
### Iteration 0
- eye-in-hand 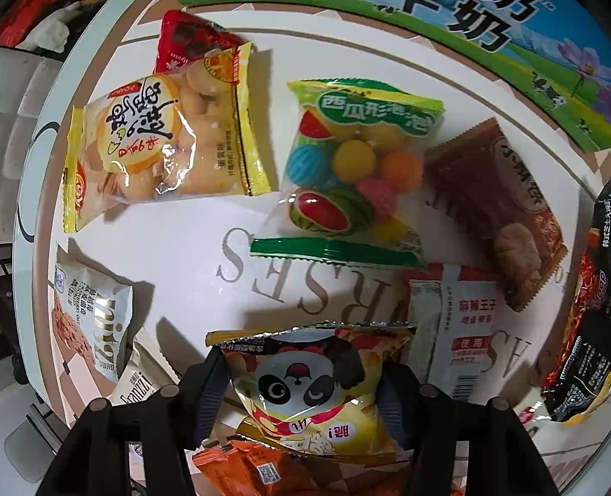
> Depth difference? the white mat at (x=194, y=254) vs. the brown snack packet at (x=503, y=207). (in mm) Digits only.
56
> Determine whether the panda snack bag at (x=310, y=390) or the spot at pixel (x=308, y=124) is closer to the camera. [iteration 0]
panda snack bag at (x=310, y=390)

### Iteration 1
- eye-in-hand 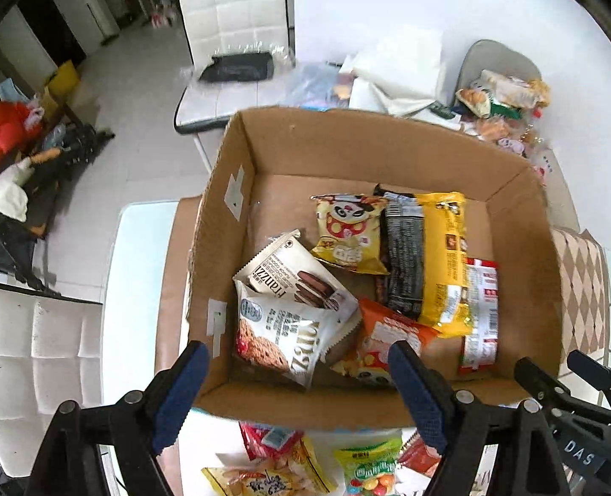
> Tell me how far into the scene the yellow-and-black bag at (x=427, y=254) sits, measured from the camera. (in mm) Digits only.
245

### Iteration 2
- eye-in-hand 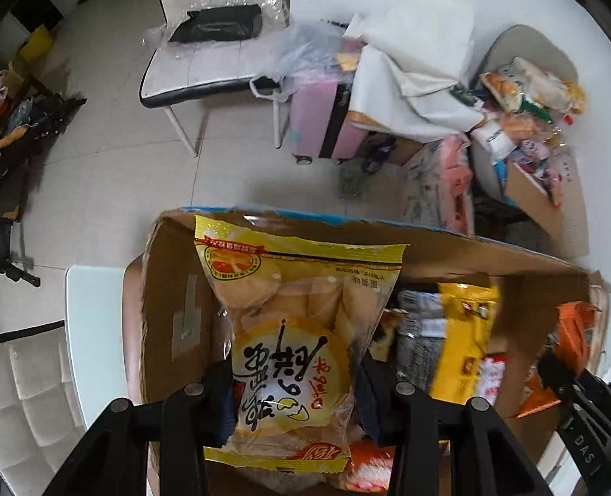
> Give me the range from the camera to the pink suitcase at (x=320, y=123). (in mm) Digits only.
680
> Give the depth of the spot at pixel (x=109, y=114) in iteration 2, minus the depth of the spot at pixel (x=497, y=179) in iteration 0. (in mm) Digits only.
755
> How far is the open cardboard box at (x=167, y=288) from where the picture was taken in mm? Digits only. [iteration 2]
123
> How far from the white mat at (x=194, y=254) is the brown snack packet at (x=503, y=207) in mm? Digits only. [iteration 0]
311
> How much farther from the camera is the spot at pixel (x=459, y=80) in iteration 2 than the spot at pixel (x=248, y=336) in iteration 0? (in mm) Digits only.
423
